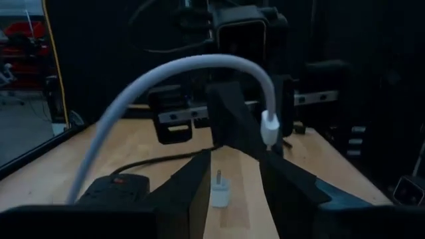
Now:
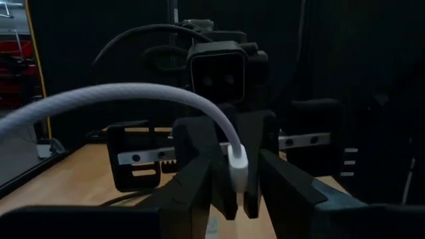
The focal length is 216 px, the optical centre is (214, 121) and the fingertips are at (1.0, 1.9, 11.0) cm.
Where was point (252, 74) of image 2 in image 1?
[271, 39]
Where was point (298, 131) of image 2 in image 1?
[309, 90]
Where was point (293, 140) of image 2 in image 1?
[304, 98]
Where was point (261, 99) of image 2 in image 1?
[275, 61]
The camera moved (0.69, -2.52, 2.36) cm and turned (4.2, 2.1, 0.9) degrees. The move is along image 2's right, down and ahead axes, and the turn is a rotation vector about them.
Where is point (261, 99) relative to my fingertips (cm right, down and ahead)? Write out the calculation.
Match in image 1: (275, 61)
Lens distortion: small
Without the rotation = (275, 61) rotated by (-4.2, -2.1, -0.9) degrees = (265, 77)
Disparity in y = 77 - 99 = -22 px
Pixels from centre = 77 - 121 = -44 px
Depth = (focal length × move down - pixels from centre × move ahead) / disparity = (216 × (-2.52) - (-44) × 2.36) / (-22) = (-544.32 - (-103.84)) / (-22) = -440.48 / (-22) = 20.0 cm
Right of the camera = (x - centre x) × depth / focal length = (261 - 214) × 20.0 / 216 = 4.4 cm
Down from the camera = (y - centre y) × depth / focal length = (99 - 121) × 20.0 / 216 = -2.0 cm
Offset = (right, down, depth) - fingertips = (4.4, -2.0, 20.0) - (1.0, 1.9, 11.0) = (3.4, -3.9, 9.0) cm
Would the fingertips close on that exact spot? no
